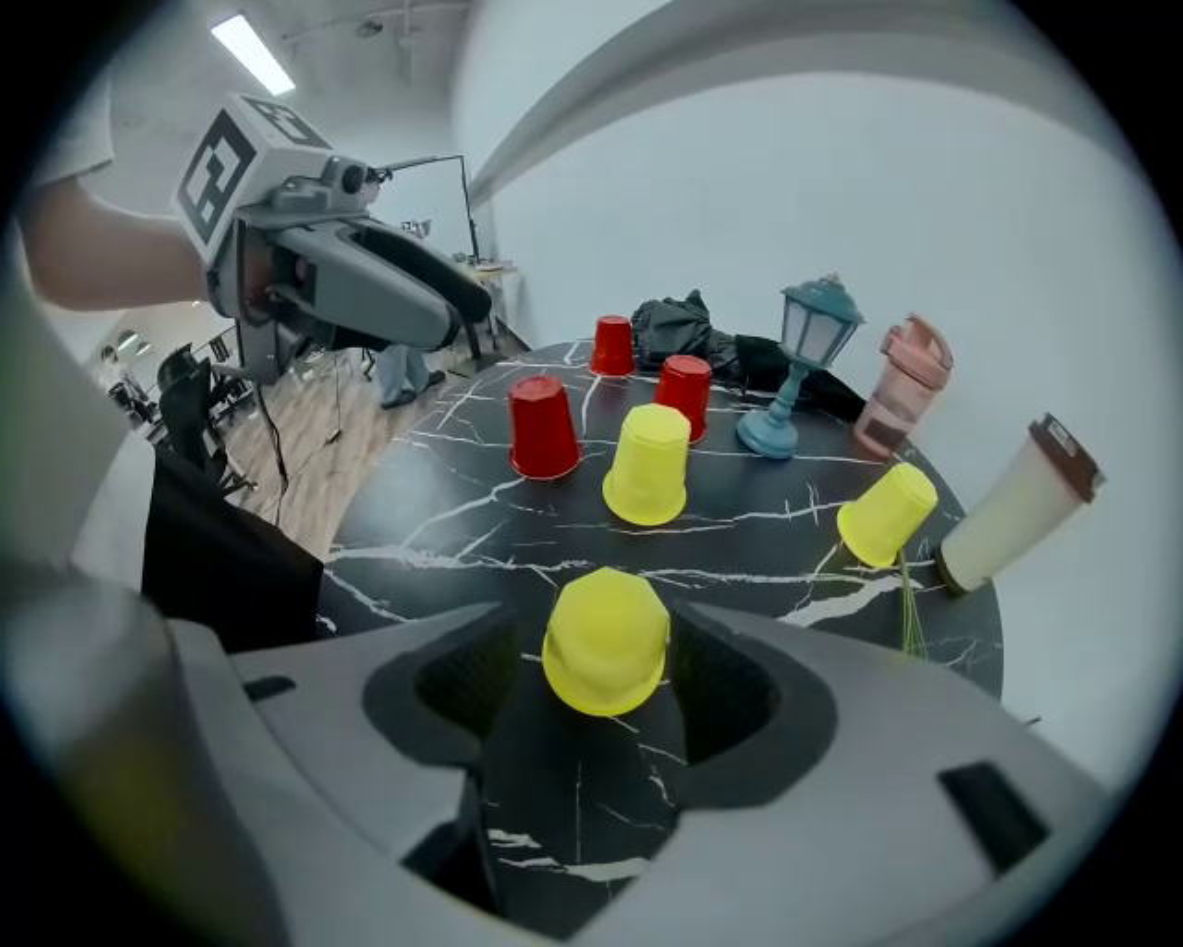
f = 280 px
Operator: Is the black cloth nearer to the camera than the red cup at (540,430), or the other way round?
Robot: the red cup
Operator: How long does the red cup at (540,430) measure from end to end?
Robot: 0.097 m
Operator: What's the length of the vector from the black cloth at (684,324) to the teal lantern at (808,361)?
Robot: 0.244 m
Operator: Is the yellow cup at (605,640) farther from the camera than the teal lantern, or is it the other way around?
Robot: the teal lantern
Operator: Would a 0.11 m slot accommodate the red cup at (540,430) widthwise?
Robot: yes
